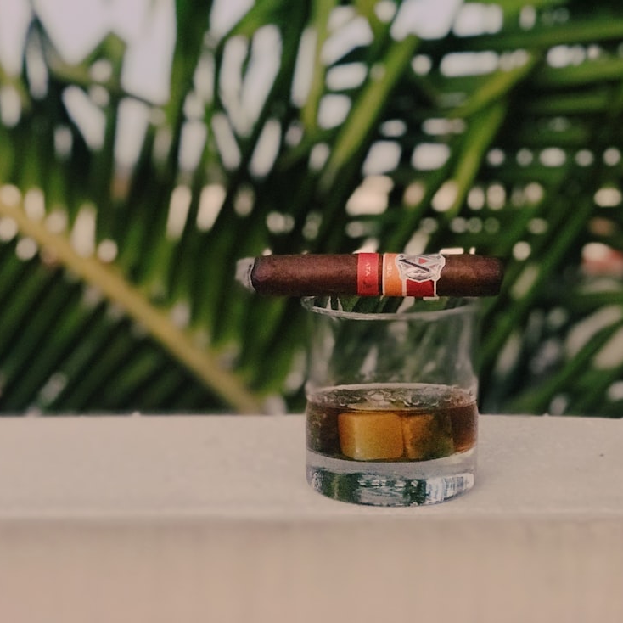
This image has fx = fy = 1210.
How much length does the glass rim seen at (393, 315) have in inches?
3.3
Give me the longest visible dimension of the glass base seen at (392, 479). Give it in inches.
3.0
Any idea how wide the glass seen at (392, 399) is in inches?
3.2
What's the physical length of the cigar seen at (372, 276) in inches?
4.7
The cigar seen at (372, 276) width in inches?
0.7
Jaw opening for the ice cube seen at (370, 435) in inches?
1.2
longest dimension the amber liquid seen at (390, 422)
Give it in inches.
3.1
